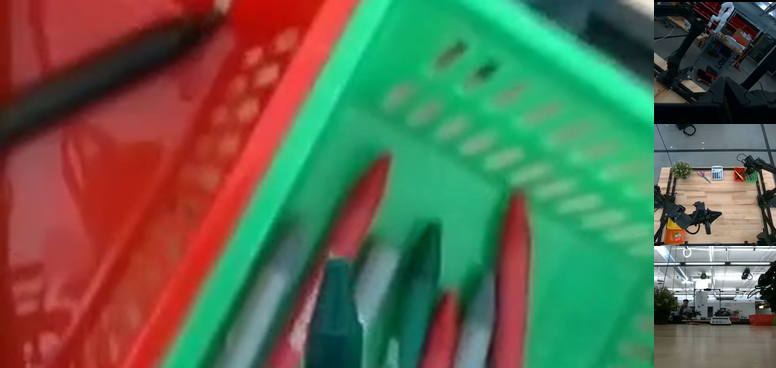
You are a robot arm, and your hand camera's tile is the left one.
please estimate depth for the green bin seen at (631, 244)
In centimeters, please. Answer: 19.3
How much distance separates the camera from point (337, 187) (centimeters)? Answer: 18.6
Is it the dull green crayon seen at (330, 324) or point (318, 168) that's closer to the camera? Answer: dull green crayon seen at (330, 324)
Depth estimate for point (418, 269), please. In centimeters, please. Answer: 18.7
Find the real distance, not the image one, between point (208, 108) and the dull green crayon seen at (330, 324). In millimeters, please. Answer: 85
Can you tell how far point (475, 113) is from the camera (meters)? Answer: 0.168
